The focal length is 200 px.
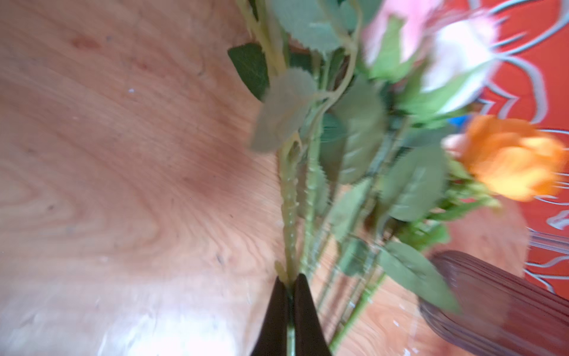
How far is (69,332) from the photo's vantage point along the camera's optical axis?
91 mm

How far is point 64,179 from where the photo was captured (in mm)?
88

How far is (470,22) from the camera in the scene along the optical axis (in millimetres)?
108

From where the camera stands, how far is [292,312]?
0.255 feet

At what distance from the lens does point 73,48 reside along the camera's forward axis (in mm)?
88

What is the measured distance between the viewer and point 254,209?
13.5 centimetres

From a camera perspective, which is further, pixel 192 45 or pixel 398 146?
pixel 398 146

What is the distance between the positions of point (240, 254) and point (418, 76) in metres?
0.150

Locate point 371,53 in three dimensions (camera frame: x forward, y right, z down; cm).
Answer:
(10.1, 4.2, -5.6)

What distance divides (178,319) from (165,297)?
16 mm

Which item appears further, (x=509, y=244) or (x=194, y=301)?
(x=509, y=244)

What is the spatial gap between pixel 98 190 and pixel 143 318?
0.219 ft

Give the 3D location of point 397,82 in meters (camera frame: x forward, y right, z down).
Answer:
(0.122, 0.066, -0.051)

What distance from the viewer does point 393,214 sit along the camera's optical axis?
0.527ft

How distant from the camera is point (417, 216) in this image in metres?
0.161

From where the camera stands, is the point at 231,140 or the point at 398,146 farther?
the point at 398,146

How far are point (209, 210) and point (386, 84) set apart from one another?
0.126 metres

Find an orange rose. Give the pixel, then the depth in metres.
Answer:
(511, 157), 0.139 metres
